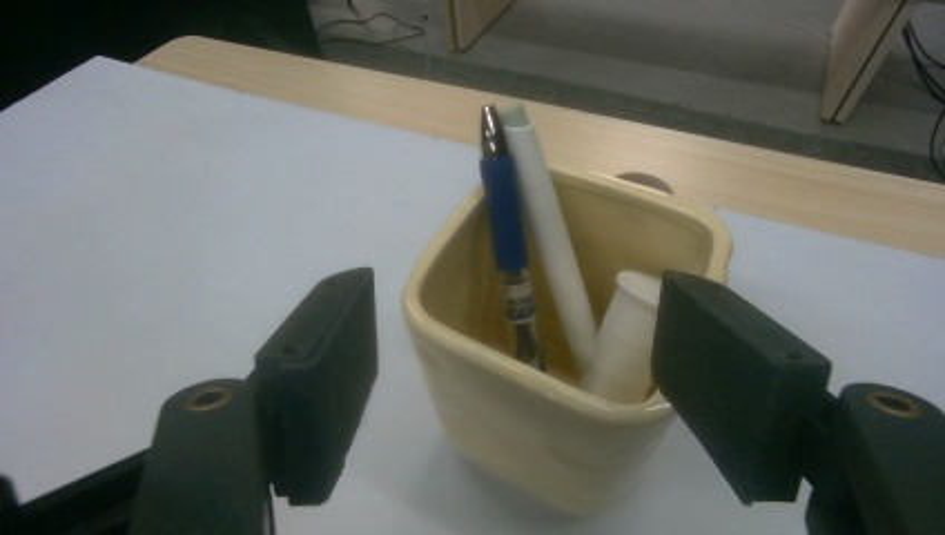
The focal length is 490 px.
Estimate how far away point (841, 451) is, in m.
0.06
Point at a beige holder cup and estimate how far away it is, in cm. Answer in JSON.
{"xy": [564, 442], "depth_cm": 13.6}
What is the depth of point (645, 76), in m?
1.55
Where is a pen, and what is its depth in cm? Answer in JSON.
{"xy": [498, 163], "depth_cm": 15.5}
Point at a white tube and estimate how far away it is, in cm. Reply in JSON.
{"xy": [542, 208], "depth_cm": 16.5}
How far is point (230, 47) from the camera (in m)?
0.52
